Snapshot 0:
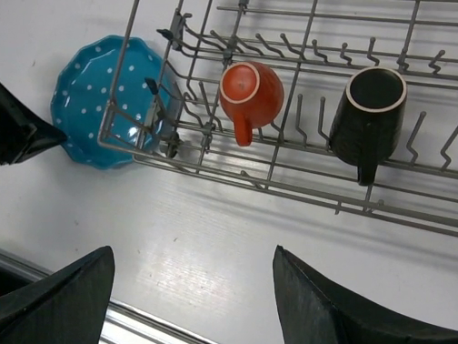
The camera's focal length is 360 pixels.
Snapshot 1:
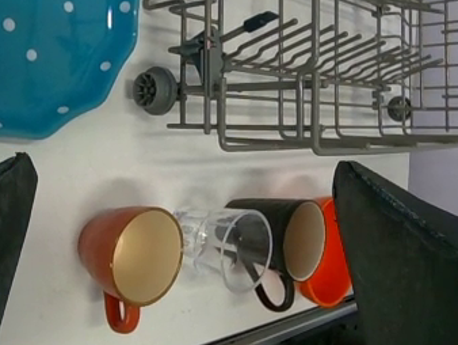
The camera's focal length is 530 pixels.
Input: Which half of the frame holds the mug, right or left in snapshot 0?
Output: Right.
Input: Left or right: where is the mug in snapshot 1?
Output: Left.
